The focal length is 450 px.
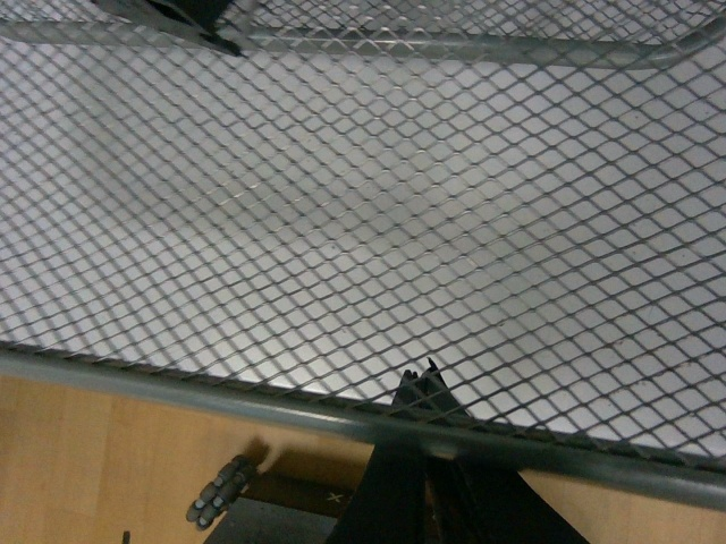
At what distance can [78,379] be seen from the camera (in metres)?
0.083

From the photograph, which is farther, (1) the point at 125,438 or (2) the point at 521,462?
(1) the point at 125,438

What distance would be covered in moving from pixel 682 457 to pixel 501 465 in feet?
0.096

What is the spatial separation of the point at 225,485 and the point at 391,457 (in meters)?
0.855

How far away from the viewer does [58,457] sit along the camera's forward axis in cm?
95.5

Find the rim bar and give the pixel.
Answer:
[228,391]

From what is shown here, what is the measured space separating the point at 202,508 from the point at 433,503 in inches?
33.56

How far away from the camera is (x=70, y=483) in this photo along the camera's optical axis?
0.945 metres

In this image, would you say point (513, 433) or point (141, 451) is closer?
point (513, 433)

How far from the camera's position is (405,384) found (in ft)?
0.284

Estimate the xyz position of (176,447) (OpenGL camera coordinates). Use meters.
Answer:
(-0.379, -0.344, -0.909)

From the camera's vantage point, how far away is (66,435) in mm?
954

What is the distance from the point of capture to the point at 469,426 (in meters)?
0.077

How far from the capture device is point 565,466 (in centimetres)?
7.4

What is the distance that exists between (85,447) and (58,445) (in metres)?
0.068

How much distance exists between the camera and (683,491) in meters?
0.069

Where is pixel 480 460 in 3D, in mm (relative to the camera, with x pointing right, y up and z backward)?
(18, -29, -71)
